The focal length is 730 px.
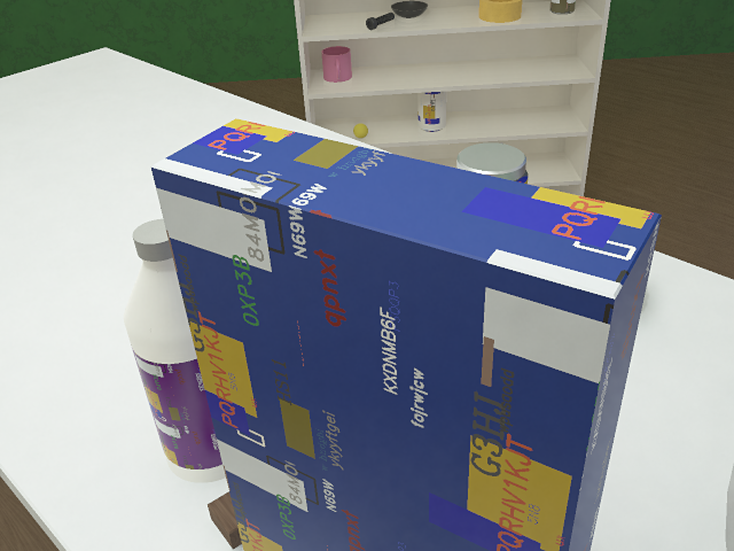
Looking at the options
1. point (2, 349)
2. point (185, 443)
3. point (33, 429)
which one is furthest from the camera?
point (2, 349)

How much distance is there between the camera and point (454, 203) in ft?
0.873

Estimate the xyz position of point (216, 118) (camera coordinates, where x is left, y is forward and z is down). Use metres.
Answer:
(0.230, 1.114, -0.239)

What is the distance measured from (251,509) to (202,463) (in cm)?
12.4

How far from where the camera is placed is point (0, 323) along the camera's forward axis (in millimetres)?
719

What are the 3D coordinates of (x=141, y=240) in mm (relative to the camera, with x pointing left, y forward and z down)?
(139, 451, -22)

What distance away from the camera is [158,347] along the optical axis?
1.540 ft

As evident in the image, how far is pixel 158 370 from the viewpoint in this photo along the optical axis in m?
0.482

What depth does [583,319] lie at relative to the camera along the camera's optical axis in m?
0.227

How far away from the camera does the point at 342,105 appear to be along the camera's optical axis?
2217 mm

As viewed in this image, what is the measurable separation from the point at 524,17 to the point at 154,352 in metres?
1.735

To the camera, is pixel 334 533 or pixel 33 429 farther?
pixel 33 429

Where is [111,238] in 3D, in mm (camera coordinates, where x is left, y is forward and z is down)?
(294, 841, -43)

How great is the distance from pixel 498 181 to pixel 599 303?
7.5 cm

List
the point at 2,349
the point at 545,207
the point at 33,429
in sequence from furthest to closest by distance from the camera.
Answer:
the point at 2,349
the point at 33,429
the point at 545,207

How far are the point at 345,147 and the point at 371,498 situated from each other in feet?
0.541

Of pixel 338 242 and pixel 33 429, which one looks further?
pixel 33 429

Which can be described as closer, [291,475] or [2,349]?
[291,475]

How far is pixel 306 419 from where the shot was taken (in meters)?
0.341

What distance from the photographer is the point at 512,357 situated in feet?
0.824

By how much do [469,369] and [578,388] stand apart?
4.0 cm

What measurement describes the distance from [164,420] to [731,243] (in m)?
2.055

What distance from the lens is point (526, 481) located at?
280 millimetres
